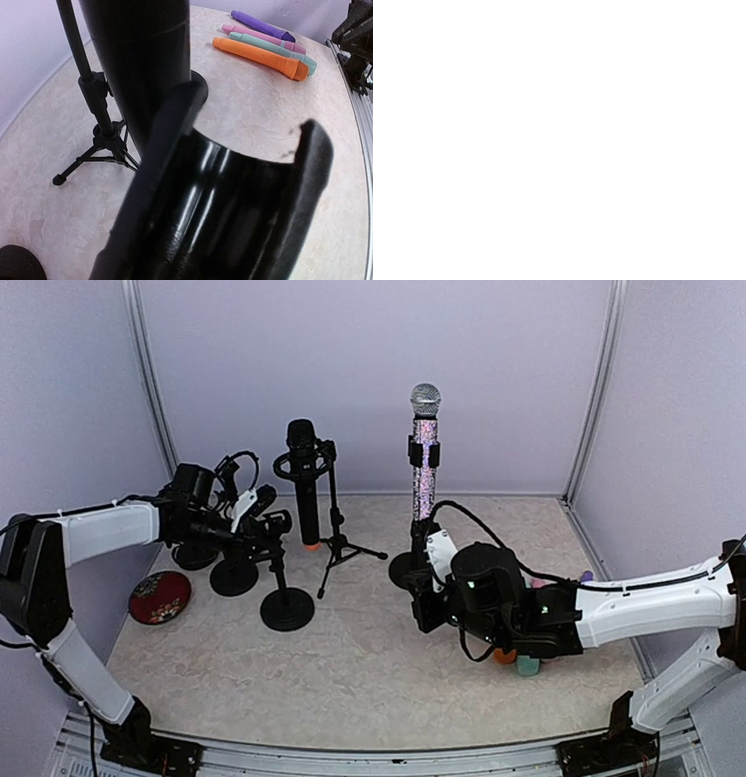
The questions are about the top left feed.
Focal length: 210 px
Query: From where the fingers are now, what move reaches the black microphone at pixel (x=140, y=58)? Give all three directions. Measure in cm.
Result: 1.6 centimeters left, 8.4 centimeters up, 0.3 centimeters forward
